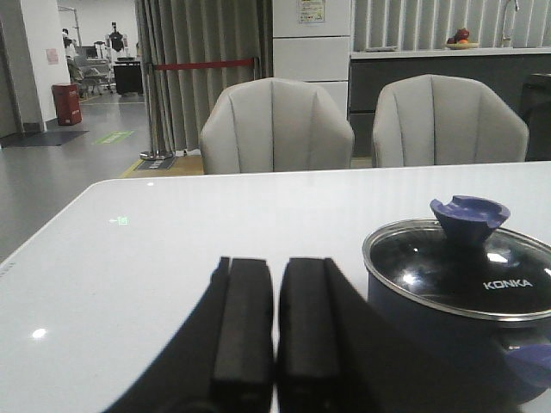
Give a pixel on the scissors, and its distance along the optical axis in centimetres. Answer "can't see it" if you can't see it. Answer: can't see it
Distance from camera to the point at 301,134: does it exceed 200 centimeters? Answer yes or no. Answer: no
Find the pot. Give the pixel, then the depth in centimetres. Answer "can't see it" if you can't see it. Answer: 448,301, 30.7 centimeters
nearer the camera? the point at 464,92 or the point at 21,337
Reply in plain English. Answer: Comparing the point at 464,92 with the point at 21,337, the nearer to the camera is the point at 21,337.
